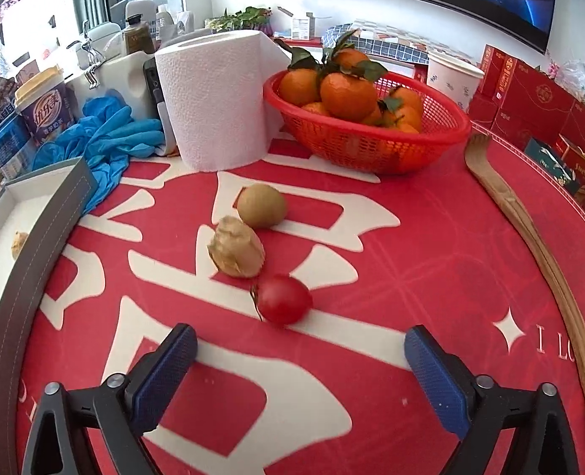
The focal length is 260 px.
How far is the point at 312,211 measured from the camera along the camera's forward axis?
16.1 centimetres

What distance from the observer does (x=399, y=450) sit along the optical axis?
0.076m

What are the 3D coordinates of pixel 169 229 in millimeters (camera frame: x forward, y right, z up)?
(155, -80, 6)

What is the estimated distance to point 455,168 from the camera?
0.648ft

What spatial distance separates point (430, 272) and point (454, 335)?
39 mm

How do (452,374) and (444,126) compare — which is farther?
(444,126)

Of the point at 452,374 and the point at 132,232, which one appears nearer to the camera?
the point at 452,374

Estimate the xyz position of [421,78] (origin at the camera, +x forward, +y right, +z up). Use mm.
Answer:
(949, 597, 760)

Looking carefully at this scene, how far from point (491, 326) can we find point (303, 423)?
0.113 m

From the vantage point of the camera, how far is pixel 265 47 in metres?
0.162

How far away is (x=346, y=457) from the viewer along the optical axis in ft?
0.252

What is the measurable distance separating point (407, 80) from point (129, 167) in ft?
0.950

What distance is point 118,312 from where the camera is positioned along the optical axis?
0.119 meters

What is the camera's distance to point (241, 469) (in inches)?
2.90

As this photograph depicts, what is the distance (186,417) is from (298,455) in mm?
51

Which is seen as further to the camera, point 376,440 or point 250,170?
point 250,170

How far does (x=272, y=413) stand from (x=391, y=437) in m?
0.053

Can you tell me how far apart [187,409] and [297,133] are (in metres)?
0.184

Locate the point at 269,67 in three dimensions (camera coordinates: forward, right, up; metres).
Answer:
(0.177, -0.019, 0.137)

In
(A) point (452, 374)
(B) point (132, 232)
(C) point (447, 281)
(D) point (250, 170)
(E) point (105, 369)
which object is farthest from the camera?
(D) point (250, 170)

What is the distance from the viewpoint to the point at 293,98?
0.183 metres

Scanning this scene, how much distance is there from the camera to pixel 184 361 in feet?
0.307

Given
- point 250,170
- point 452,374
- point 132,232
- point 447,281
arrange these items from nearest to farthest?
point 452,374
point 447,281
point 132,232
point 250,170
